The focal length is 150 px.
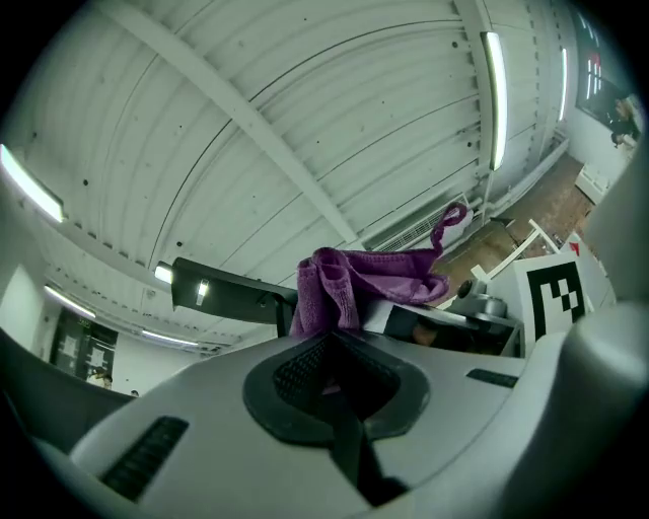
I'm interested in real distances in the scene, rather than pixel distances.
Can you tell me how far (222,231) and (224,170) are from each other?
552 millimetres

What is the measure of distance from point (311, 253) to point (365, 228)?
662mm

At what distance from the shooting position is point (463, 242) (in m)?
1.786

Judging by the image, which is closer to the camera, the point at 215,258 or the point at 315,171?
the point at 315,171

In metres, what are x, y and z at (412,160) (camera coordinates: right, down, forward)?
(0.785, -0.869, 1.137)

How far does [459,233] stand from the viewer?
65.63 inches

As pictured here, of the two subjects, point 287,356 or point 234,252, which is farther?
point 234,252

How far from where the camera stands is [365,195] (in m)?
1.328

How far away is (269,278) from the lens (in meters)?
1.872

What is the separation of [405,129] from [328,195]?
0.838 meters

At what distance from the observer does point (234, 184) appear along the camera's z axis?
96.6cm

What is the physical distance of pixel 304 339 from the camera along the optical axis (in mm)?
88

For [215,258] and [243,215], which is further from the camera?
[215,258]

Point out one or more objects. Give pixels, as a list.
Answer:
- purple cloth [355,280]

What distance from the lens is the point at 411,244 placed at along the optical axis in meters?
1.615

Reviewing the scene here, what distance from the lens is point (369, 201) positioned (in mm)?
1388

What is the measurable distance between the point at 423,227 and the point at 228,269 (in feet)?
7.289

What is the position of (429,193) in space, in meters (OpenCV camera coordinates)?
(1.068, -0.655, 1.325)
